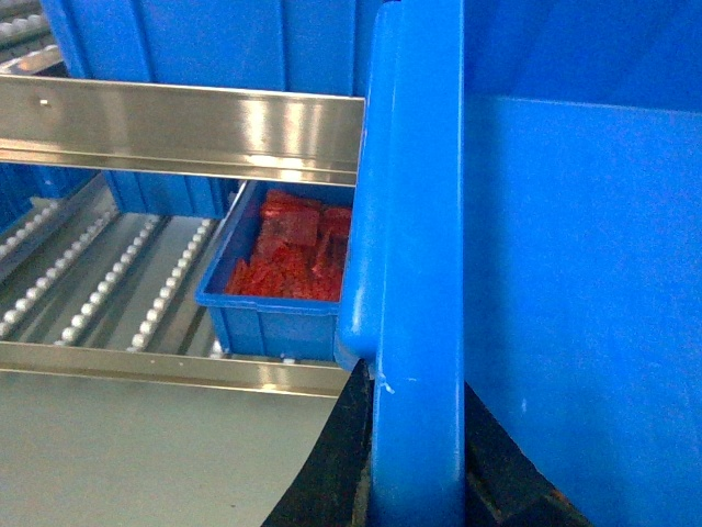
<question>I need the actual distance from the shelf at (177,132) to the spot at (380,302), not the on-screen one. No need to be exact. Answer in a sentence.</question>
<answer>The actual distance between the shelf at (177,132) and the spot at (380,302) is close to 470 millimeters.</answer>
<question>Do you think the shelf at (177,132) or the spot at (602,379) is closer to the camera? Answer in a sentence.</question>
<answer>Comparing the shelf at (177,132) and the spot at (602,379), the smaller distance from the camera belongs to the spot at (602,379).</answer>
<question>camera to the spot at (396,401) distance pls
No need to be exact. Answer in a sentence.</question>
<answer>In this image, the depth of the spot at (396,401) is roughly 71 millimeters.</answer>
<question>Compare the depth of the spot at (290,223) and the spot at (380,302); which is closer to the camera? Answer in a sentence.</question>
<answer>Of the spot at (290,223) and the spot at (380,302), the lower depth value goes to the spot at (380,302).</answer>
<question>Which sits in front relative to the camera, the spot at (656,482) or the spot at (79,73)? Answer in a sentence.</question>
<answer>Weighing the spot at (656,482) against the spot at (79,73) for camera distance, the nearer is the spot at (656,482).</answer>
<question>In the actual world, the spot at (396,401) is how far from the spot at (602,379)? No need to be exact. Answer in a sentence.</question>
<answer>As the crow flies, the spot at (396,401) to the spot at (602,379) is 201 millimeters.</answer>
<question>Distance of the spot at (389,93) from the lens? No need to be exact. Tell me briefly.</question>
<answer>The depth of the spot at (389,93) is 93 millimeters.</answer>
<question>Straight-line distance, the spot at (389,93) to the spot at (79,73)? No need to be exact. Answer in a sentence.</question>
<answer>The distance separating the spot at (389,93) and the spot at (79,73) is roughly 496 millimeters.</answer>
